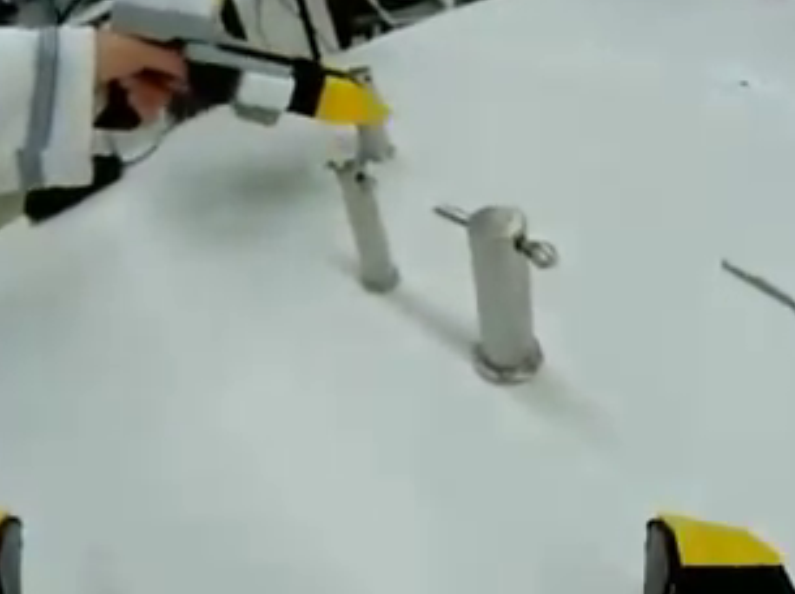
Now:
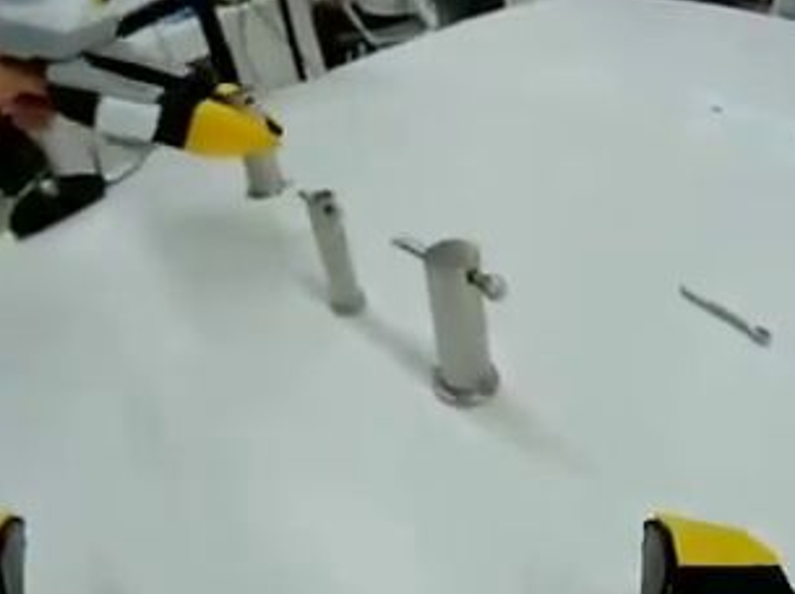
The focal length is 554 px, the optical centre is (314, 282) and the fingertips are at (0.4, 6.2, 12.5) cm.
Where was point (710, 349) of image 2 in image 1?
[752, 324]
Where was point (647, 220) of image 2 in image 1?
[683, 192]
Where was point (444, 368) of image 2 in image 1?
[486, 344]
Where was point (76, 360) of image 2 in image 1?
[97, 342]
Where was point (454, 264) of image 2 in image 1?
[497, 232]
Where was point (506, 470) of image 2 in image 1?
[552, 450]
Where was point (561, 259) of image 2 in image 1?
[600, 231]
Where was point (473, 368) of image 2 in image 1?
[516, 344]
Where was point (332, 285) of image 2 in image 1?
[363, 260]
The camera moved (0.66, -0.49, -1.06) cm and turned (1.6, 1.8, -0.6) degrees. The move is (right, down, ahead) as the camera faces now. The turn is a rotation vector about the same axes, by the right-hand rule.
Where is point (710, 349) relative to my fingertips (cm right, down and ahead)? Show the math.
In image 1: (752, 324)
Lens distortion: too large to triangulate
Estimated depth: about 18.8 cm
Right of the camera: about 16.6 cm
Down from the camera: about 2.8 cm
Offset = (right, down, depth) - fingertips = (16.6, 2.8, 18.8) - (0.4, 6.2, 12.5) = (16.2, -3.4, 6.3) cm
Would closing now pinch that exact spot? no
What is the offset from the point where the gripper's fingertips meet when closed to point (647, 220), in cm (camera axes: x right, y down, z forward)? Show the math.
In image 1: (683, 192)
Lens distortion: too large to triangulate
Estimated depth: about 27.1 cm
Right of the camera: about 18.8 cm
Down from the camera: about -3.5 cm
Offset = (right, down, depth) - fingertips = (18.8, -3.5, 27.1) - (0.4, 6.2, 12.5) = (18.4, -9.7, 14.6) cm
Would closing now pinch that exact spot? no
